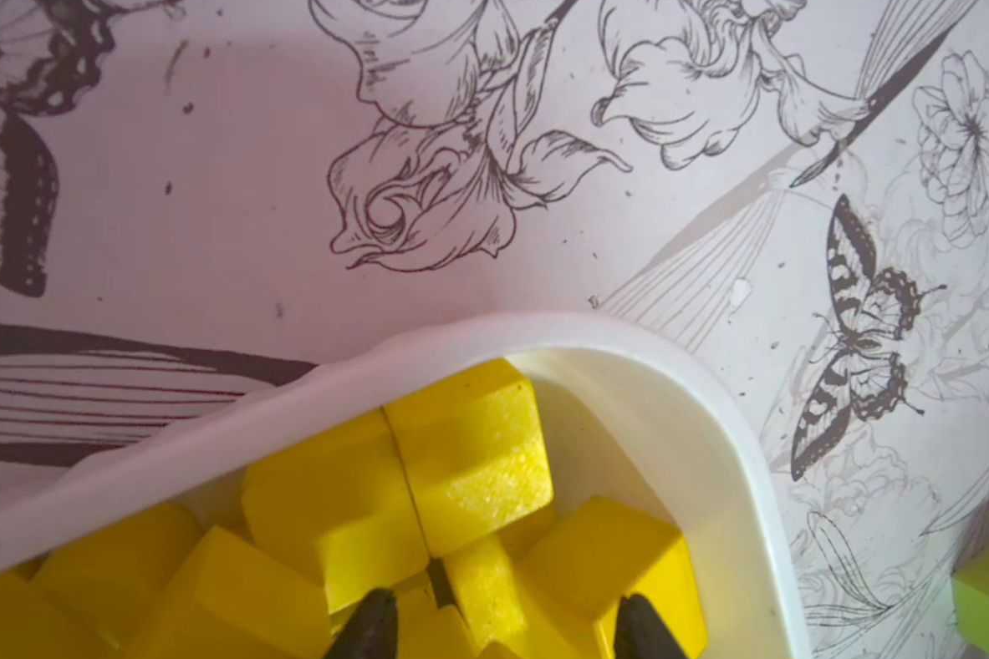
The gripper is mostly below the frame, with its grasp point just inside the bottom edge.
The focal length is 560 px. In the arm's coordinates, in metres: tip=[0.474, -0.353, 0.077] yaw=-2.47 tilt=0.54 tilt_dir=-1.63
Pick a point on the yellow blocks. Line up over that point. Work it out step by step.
Yellow blocks: pixel (472, 457)
Spot straight below the gripper: (467, 557)
Error right in the image ≈ 0.000 m
Error up in the image ≈ 0.021 m
Image right, in the arm's axes = (cos(yaw), sin(yaw)) = (cos(-2.47), sin(-2.47)) = (-0.783, -0.622)
Image up, in the arm's axes = (-sin(yaw), cos(yaw)) = (0.622, -0.783)
Move = error right * image right + error up * image up = 0.000 * (-0.783, -0.622) + 0.021 * (0.622, -0.783) = (0.013, -0.016) m
Goal = tip + move = (0.474, -0.353) + (0.013, -0.016) = (0.487, -0.369) m
Length of the move = sqrt(0.013^2 + (-0.016)^2) = 0.021 m
Lined up before the move (within 0.02 m)? 0.021 >= 0.02, so no
